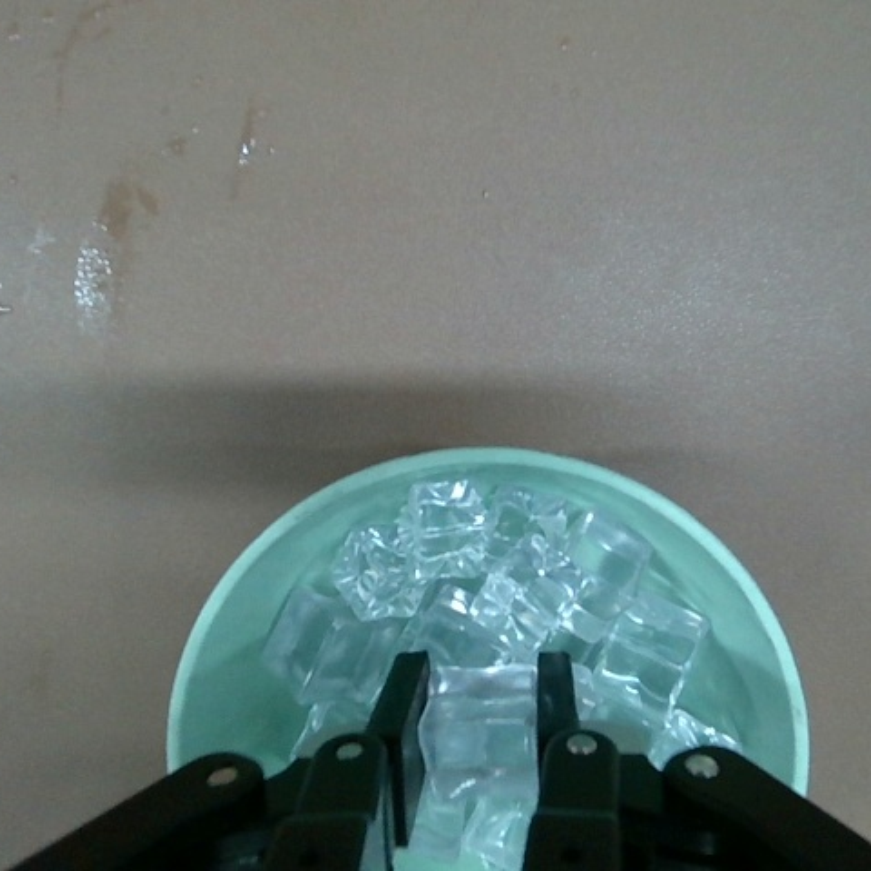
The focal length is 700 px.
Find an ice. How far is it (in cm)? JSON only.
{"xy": [478, 724], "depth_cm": 16.4}
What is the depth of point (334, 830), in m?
0.090
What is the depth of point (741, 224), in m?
0.187
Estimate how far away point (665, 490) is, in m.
0.195
